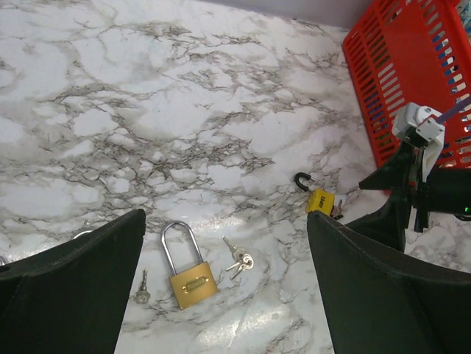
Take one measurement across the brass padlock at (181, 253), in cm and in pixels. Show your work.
True span ≈ 11.3 cm
Opposite edges: (170, 223), (199, 301)
Span in pixels = √((199 - 170)² + (301 - 223)²) = 83 px
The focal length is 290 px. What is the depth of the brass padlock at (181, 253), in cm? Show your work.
Distance = focal length · true span / span in pixels = 290 · 11.3 / 83 = 39.5 cm
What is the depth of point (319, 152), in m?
0.56
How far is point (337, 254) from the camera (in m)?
0.11
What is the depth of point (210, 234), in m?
0.43
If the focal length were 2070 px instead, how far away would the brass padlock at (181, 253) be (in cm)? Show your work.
Distance = focal length · true span / span in pixels = 2070 · 11.3 / 83 = 281.8 cm
